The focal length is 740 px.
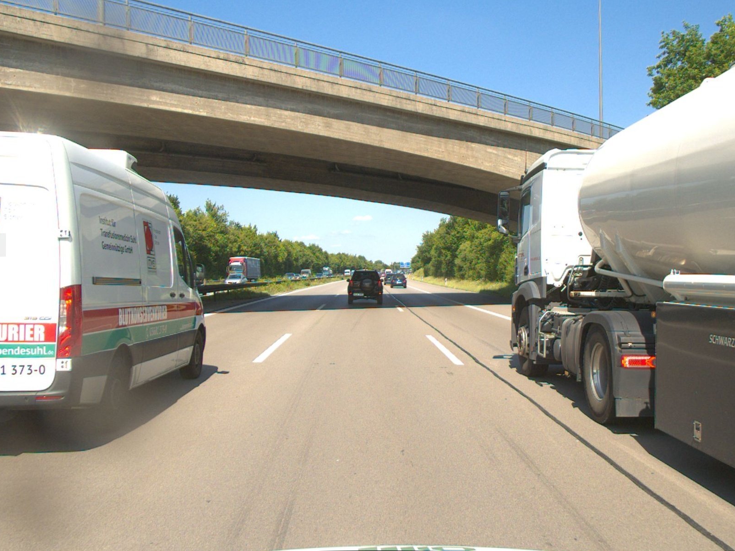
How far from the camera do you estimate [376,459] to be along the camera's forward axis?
20.1ft

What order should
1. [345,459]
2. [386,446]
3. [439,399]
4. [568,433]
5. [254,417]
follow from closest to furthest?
[345,459], [386,446], [568,433], [254,417], [439,399]

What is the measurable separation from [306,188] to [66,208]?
3635cm

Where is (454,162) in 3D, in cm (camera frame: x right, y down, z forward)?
(381, -474, 3258)

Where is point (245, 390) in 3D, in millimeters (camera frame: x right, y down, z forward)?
(-1585, 1423, 9677)

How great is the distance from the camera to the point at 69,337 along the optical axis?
5.83 metres

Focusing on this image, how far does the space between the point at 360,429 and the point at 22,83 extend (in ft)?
56.7

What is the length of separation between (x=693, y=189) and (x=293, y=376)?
664cm

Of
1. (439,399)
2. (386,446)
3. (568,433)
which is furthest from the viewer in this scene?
(439,399)

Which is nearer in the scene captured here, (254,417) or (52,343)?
(52,343)

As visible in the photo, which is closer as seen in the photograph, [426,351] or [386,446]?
[386,446]

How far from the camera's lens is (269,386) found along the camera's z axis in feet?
32.7

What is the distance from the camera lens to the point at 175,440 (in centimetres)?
679

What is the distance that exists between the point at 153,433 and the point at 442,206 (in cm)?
4369

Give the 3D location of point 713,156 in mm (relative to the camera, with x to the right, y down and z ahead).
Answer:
(2679, -877, 5710)

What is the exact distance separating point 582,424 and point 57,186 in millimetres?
5404

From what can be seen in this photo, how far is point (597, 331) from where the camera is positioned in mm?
8322

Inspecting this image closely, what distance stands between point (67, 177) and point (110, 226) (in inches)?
40.8

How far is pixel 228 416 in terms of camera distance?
7.89 metres

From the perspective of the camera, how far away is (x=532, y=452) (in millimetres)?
6425

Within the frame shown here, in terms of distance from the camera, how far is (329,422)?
7657mm

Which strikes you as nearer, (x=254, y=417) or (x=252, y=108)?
(x=254, y=417)

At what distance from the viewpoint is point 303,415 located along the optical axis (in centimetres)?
793
